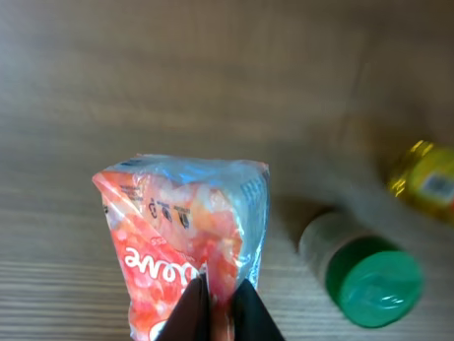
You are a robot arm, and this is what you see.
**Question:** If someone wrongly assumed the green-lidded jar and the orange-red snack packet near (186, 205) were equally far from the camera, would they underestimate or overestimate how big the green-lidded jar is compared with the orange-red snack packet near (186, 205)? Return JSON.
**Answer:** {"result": "underestimate"}

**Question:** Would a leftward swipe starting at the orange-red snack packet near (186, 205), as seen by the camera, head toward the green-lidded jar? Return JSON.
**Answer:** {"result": "no"}

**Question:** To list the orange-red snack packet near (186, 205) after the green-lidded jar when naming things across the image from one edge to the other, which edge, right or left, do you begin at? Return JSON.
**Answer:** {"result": "right"}

